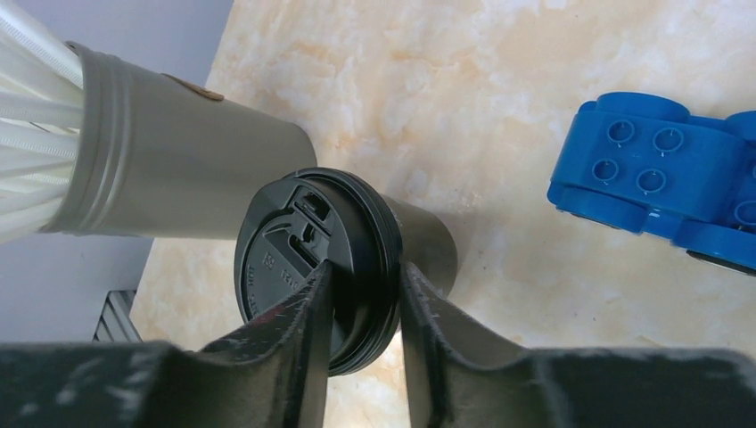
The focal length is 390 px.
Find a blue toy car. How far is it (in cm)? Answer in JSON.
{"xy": [654, 176], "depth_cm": 14.7}
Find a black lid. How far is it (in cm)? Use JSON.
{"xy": [318, 218], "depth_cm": 15.3}
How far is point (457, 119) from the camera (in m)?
0.24
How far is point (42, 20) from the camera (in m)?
0.35
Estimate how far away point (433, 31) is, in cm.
25.5
